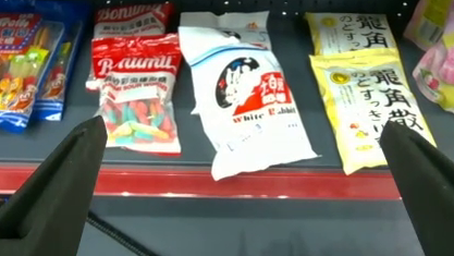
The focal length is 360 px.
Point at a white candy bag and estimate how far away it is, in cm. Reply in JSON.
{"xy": [248, 92], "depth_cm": 45.0}
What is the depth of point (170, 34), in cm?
51.1
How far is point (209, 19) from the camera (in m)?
0.54
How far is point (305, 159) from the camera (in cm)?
44.8
